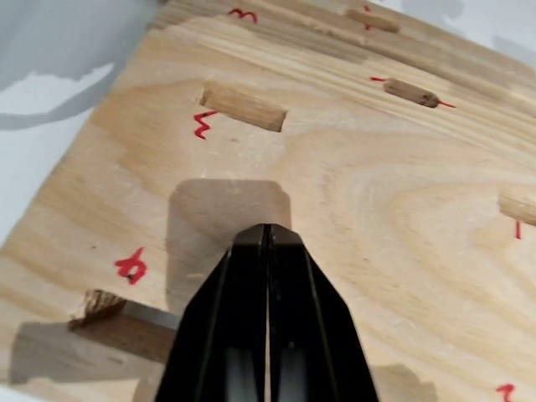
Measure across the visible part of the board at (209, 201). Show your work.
Real span: about 19.6 cm
Endpoints: (34, 201), (498, 202)
Span in pixels = sqrt((498 - 34)^2 + (202 - 201)^2) = 464 px
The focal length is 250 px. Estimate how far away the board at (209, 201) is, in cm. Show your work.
Depth = focal length * real span / span in pixels = 250 * 19.6 / 464 = 10.6 cm
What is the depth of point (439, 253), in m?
0.11
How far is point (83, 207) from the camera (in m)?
0.10
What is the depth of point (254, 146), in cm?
11.5
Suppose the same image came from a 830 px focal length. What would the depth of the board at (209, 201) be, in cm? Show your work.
Depth = focal length * real span / span in pixels = 830 * 19.6 / 464 = 35.1 cm
